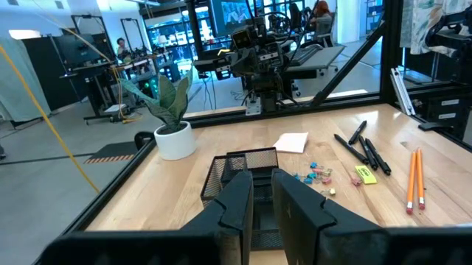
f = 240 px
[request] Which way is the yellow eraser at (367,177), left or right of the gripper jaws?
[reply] right
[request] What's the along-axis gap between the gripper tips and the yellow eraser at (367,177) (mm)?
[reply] 277 millimeters
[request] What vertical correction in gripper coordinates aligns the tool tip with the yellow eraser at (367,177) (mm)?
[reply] 159 millimeters down
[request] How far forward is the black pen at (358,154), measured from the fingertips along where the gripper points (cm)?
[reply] 34.8 centimeters
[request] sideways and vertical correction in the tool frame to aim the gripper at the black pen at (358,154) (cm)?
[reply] 23.4 centimeters right, 14.9 centimeters down
